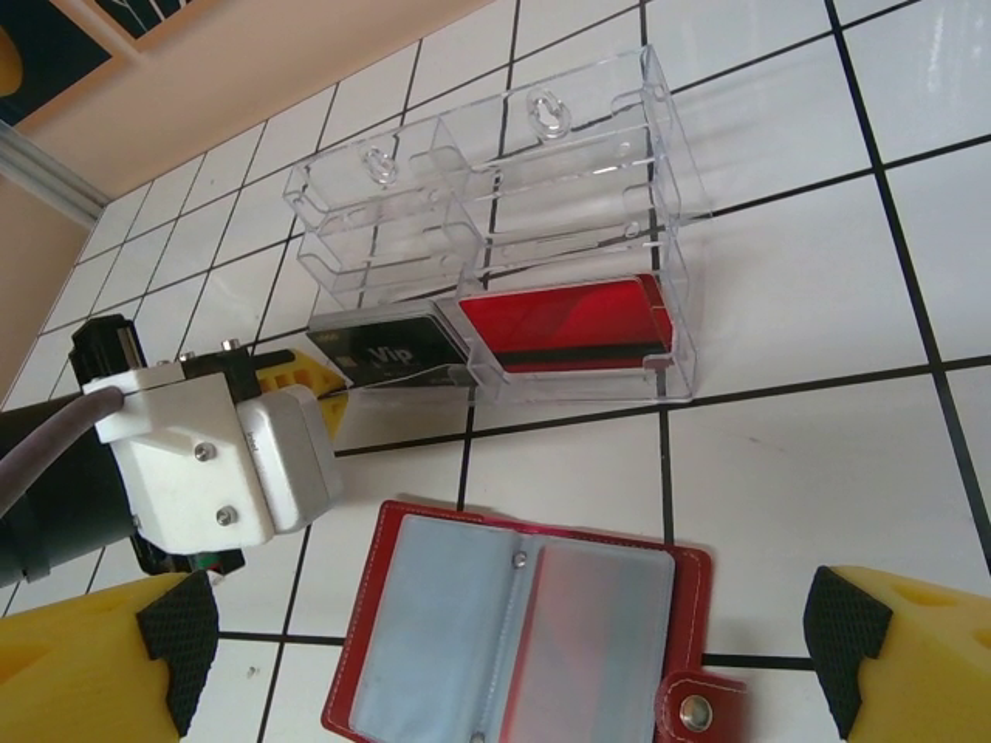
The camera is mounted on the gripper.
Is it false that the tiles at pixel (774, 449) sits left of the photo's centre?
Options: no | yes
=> yes
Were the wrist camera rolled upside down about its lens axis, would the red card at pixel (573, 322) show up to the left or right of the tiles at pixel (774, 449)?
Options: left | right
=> right
